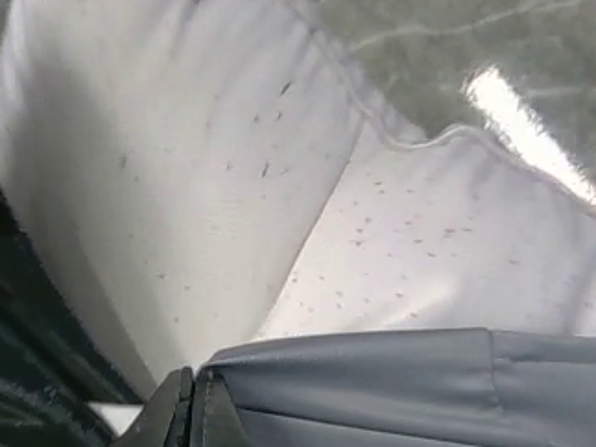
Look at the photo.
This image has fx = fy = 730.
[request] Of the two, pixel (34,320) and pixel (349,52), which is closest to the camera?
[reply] pixel (34,320)
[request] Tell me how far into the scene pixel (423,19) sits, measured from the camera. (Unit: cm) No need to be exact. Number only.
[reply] 41
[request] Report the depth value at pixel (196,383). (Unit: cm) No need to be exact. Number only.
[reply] 13
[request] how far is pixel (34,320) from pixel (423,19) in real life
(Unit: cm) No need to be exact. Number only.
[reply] 31
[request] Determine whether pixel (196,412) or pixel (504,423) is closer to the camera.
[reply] pixel (196,412)
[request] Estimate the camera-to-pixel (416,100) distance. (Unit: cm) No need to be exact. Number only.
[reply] 40
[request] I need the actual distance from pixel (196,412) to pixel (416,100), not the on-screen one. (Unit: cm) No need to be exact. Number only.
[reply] 31
